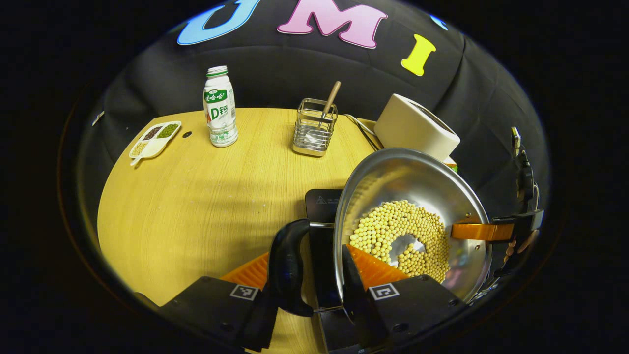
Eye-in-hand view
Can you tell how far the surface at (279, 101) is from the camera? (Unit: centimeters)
about 49.4 cm
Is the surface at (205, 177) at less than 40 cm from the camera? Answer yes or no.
yes
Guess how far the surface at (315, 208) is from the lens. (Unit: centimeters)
about 19.3 cm
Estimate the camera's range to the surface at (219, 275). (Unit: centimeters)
about 14.2 cm
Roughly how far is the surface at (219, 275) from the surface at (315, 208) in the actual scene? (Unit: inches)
about 6.7 in
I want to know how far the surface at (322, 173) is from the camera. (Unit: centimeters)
about 30.7 cm
